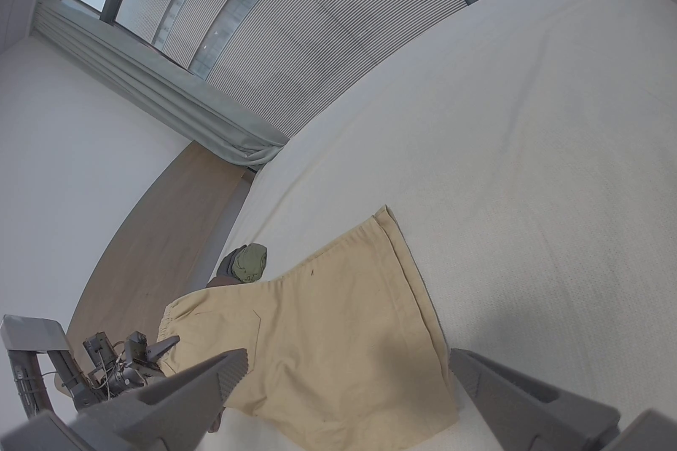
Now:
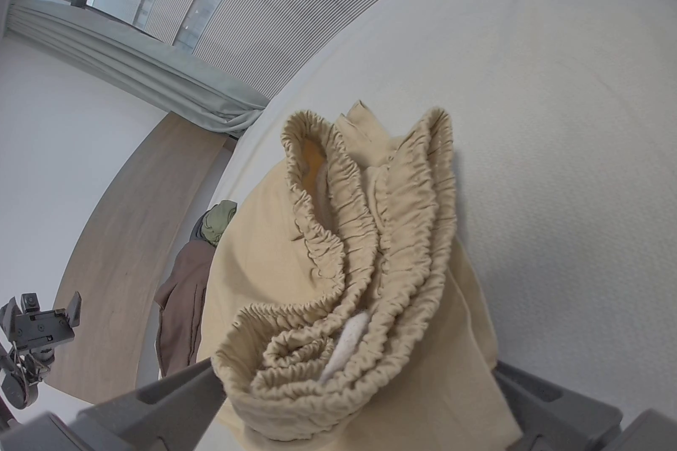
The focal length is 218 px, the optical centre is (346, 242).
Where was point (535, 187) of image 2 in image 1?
[481, 305]
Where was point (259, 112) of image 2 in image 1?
[278, 150]
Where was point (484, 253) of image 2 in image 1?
[451, 336]
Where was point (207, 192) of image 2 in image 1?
[227, 222]
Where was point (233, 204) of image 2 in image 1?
[264, 249]
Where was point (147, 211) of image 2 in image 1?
[170, 236]
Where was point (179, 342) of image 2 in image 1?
hidden
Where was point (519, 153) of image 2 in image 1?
[477, 283]
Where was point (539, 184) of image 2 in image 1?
[483, 304]
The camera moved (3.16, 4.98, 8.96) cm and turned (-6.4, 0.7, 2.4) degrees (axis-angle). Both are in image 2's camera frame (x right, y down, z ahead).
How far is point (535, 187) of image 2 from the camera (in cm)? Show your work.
Same point in image 1: (481, 305)
Lens distortion: too large to triangulate
Estimated depth ≈ 6.8 cm
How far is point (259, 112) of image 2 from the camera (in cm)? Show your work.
Same point in image 1: (278, 150)
Lens distortion: too large to triangulate
Estimated depth ≈ 107.0 cm
